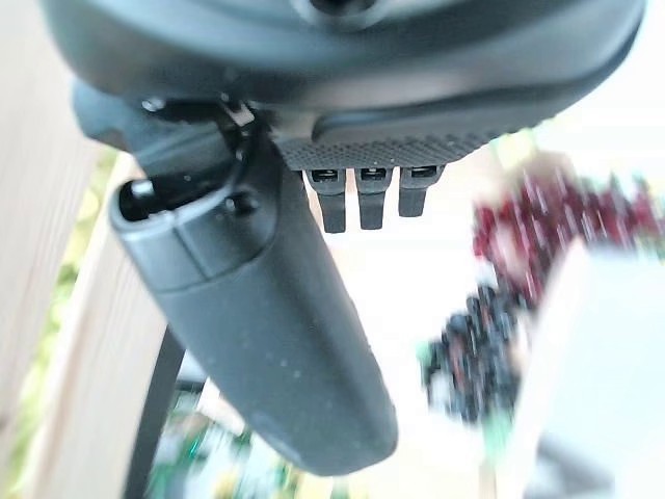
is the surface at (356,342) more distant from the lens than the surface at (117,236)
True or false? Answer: True.
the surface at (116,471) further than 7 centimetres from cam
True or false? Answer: True.
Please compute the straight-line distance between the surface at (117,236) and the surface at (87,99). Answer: ~2.2 centimetres.
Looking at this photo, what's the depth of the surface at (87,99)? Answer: ~5.1 centimetres.
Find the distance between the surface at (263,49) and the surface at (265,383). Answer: ~6.8 centimetres.
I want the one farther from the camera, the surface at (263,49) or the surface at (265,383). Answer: The surface at (265,383).
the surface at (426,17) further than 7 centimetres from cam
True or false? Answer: False.
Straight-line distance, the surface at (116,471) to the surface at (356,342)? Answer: ~19.8 centimetres.
